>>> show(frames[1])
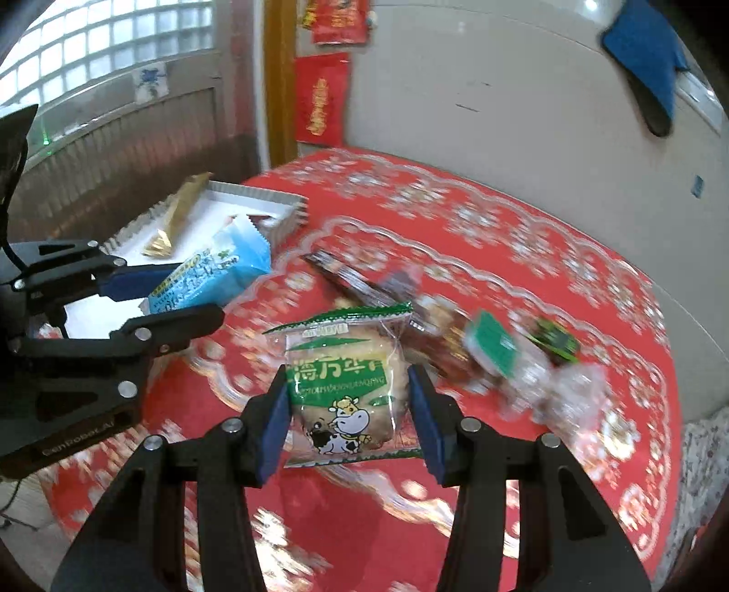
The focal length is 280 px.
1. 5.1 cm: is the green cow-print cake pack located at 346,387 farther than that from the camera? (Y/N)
Y
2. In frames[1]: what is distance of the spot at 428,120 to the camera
Looks like 50.3 cm.
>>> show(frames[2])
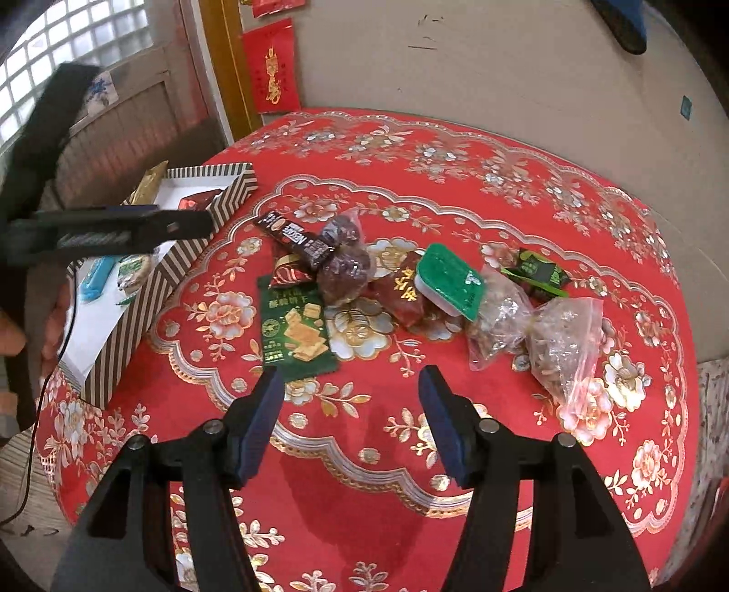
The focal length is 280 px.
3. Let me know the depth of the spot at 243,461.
The camera is 6.5 cm from the spot at 243,461.
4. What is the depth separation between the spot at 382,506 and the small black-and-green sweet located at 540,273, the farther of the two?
The small black-and-green sweet located at 540,273 sits 5.6 cm further back.
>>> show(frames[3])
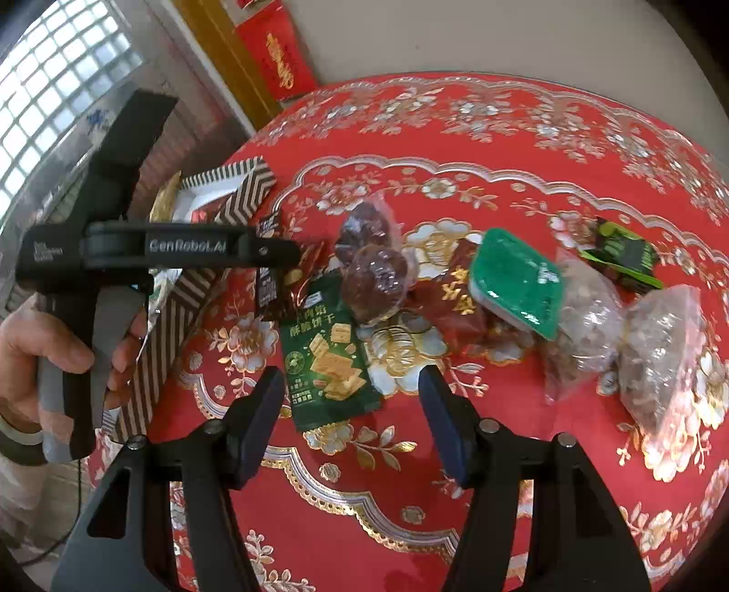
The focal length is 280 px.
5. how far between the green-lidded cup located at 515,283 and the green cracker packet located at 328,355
About 10.7 cm.
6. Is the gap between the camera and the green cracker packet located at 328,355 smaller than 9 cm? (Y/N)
N
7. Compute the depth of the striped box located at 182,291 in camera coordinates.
21.7 cm or so.
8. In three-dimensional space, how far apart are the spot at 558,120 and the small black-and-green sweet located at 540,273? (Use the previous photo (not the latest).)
Straight line: 41.0 cm.
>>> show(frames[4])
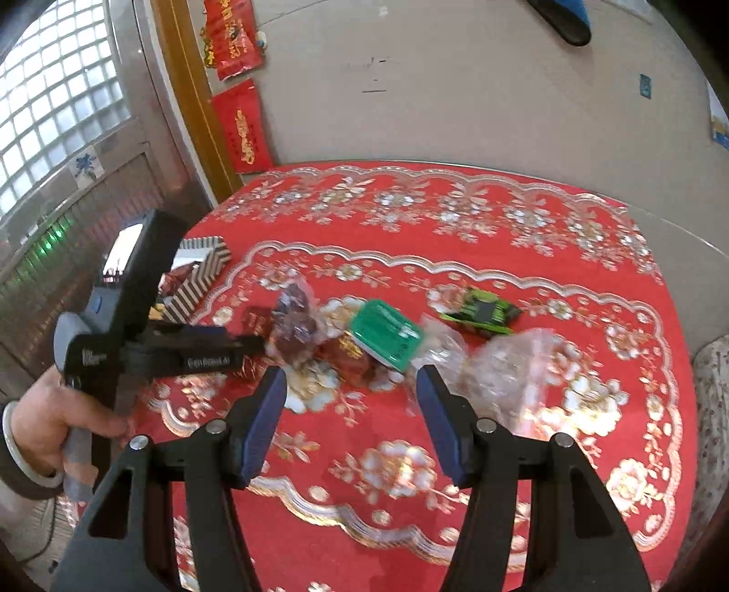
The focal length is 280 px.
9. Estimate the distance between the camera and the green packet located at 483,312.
The depth is 21.4 cm.
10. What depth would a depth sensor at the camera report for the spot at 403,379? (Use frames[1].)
It's 11.2 cm away.
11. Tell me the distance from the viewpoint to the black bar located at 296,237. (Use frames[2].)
Somewhere near 22.7 cm.
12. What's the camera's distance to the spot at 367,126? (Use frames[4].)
About 51.0 cm.
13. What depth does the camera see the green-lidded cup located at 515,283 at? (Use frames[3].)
Roughly 11.0 cm.
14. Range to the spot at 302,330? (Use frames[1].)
That's 12.4 cm.
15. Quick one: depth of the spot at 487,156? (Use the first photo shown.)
The spot at 487,156 sits about 48.1 cm away.
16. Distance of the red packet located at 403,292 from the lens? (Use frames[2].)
Depth: 19.5 cm.
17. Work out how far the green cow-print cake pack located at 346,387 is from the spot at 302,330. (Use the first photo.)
Approximately 3.2 cm.
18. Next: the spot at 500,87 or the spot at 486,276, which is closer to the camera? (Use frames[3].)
The spot at 486,276 is closest.
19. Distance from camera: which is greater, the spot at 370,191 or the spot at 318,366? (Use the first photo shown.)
The spot at 370,191 lies farther out.
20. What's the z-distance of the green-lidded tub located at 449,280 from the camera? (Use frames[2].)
It's 17.8 cm away.
